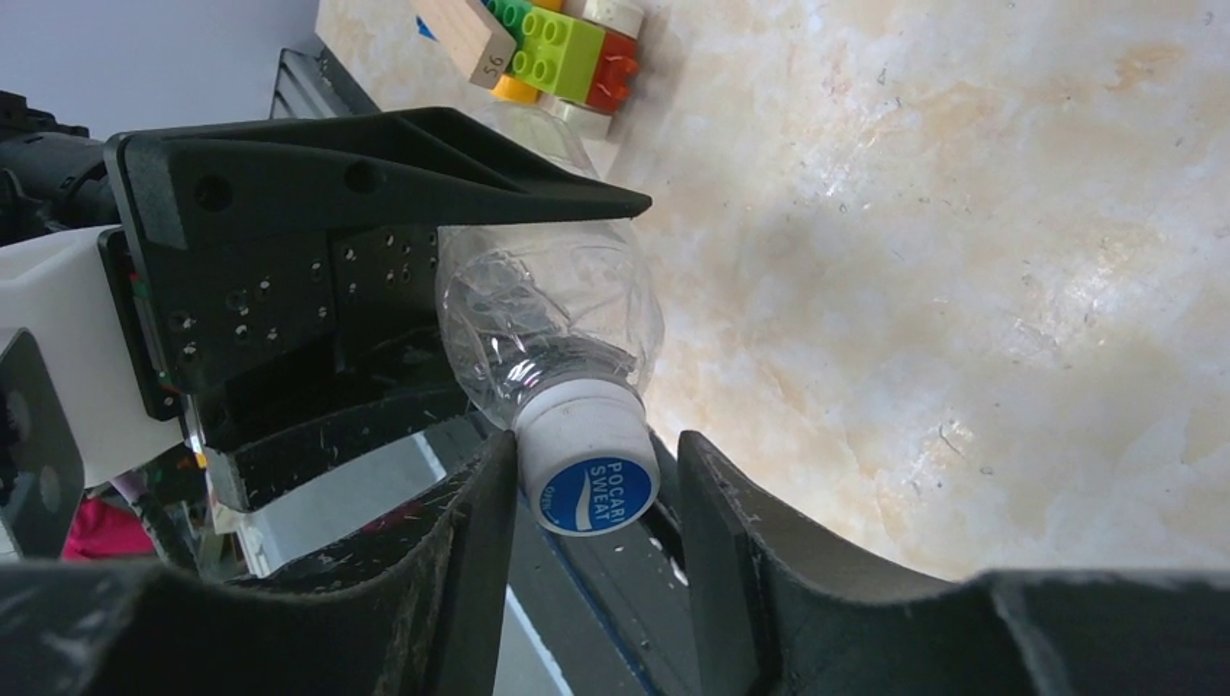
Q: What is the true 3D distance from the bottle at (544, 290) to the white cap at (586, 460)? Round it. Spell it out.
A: Five centimetres.
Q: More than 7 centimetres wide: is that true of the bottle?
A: Nope.
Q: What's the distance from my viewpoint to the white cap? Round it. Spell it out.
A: Thirteen centimetres.
